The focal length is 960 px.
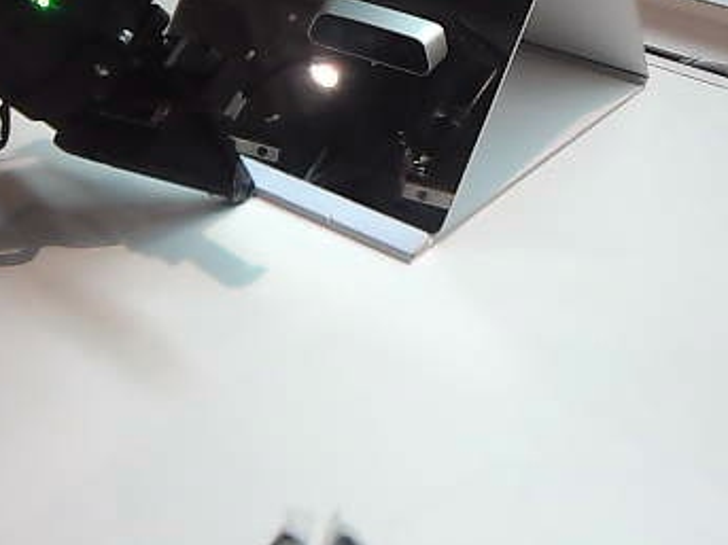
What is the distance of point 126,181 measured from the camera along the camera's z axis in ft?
1.556

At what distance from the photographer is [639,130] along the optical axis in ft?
1.763

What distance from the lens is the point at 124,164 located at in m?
0.399

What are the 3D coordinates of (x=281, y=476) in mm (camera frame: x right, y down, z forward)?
(-26, 65, 320)

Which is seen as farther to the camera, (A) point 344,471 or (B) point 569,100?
(B) point 569,100

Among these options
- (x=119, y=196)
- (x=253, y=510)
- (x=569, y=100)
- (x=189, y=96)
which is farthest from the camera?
(x=569, y=100)

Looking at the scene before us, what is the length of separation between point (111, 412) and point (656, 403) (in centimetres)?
19.3

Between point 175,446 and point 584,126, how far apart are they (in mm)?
312

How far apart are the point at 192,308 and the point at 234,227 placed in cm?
6.1

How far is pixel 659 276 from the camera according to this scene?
417 millimetres

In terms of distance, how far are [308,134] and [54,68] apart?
141mm

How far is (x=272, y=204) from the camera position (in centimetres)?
45.7

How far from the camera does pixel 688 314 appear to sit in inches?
15.59

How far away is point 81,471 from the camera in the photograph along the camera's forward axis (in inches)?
12.63

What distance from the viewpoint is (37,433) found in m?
0.335

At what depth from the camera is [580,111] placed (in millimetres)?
551

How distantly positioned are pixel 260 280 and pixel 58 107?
0.105m

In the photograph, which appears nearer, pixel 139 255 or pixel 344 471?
pixel 344 471

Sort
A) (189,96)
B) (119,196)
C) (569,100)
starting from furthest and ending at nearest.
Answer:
(569,100)
(119,196)
(189,96)

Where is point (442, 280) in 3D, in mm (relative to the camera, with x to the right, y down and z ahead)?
(33, 4, 409)

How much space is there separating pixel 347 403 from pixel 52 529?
102mm

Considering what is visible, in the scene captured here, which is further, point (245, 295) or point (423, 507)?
point (245, 295)

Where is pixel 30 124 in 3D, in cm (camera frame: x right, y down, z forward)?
(-17.9, -8.0, 52.4)
